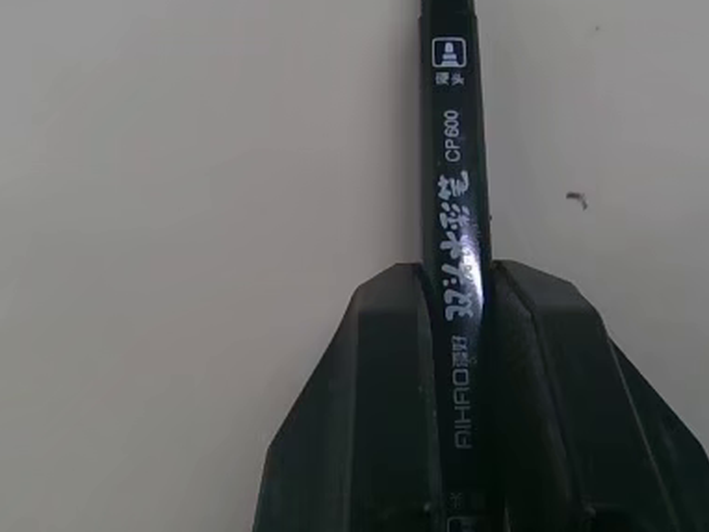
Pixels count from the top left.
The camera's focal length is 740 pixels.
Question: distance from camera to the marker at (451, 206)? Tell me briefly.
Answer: Looks like 9.6 cm.

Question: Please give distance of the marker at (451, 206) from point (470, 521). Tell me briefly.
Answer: Approximately 3.9 cm.

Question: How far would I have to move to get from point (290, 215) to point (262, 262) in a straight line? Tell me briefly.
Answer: Around 0.9 cm, point to point.

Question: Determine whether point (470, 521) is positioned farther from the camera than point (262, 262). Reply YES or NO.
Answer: NO

